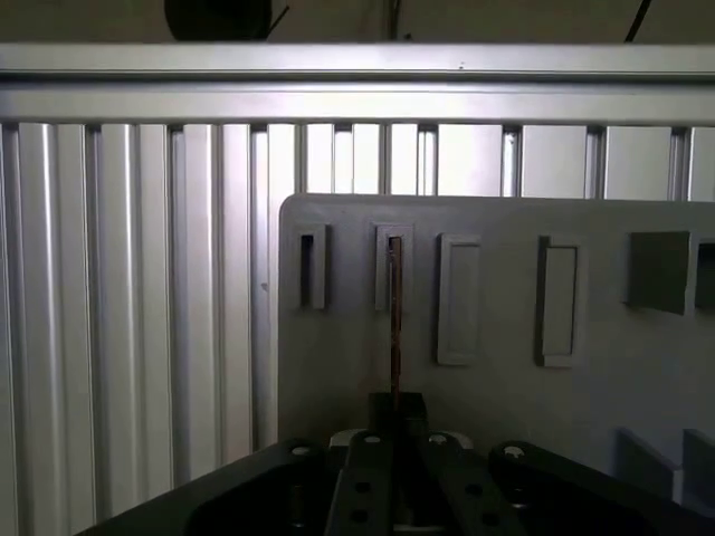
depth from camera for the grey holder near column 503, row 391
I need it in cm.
20.4 centimetres
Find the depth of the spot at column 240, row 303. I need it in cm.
21.2 centimetres
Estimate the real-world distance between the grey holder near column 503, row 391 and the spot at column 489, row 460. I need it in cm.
9.5 centimetres
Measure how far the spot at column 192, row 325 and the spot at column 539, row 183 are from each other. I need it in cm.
17.8 centimetres
